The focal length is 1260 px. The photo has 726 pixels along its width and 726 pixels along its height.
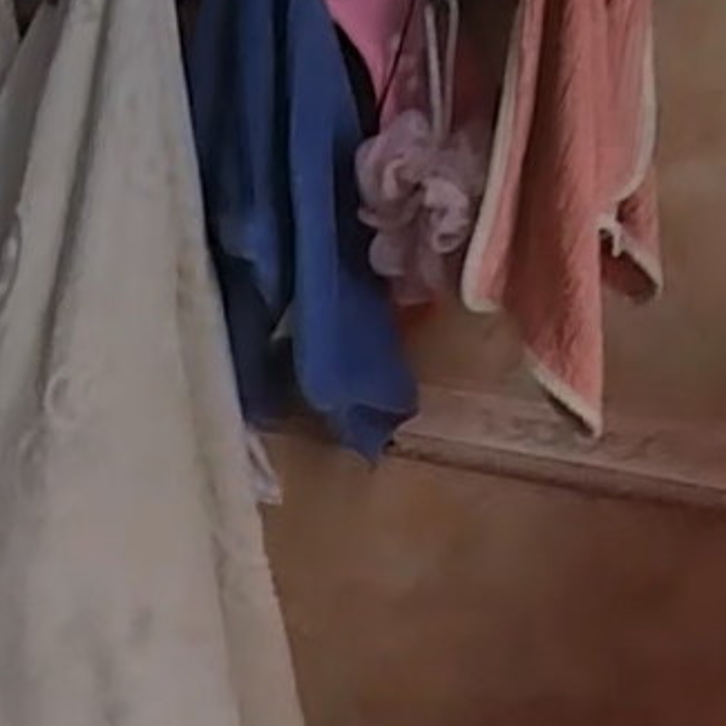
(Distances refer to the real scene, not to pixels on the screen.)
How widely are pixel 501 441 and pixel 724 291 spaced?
17.7 cm

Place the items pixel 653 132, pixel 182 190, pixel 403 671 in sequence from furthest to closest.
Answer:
pixel 403 671
pixel 182 190
pixel 653 132

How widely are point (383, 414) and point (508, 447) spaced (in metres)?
0.090

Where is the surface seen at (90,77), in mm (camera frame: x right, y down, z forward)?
(-170, -178, 777)

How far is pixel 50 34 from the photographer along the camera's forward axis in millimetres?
822

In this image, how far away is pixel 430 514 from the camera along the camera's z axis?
3.055 feet

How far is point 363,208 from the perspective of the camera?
748 mm

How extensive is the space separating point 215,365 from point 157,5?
0.245m

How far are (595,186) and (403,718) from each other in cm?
51.8

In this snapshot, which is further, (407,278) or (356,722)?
(356,722)

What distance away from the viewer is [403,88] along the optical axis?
0.776m

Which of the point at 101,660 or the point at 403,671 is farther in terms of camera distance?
the point at 403,671

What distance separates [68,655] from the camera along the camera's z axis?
0.811 meters

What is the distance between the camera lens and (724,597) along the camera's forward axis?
0.889m

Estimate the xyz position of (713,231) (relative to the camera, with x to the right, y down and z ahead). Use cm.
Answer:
(22.0, -8.3, 80.7)

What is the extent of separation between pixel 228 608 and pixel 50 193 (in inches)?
12.80

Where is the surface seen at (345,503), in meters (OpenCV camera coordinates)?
(-0.014, 0.107, 0.956)

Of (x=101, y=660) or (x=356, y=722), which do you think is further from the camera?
(x=356, y=722)

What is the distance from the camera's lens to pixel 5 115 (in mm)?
837

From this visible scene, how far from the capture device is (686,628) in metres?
0.913

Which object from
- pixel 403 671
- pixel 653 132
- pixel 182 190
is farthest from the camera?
pixel 403 671

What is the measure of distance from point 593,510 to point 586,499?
1.2 centimetres

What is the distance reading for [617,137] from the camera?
70.4cm
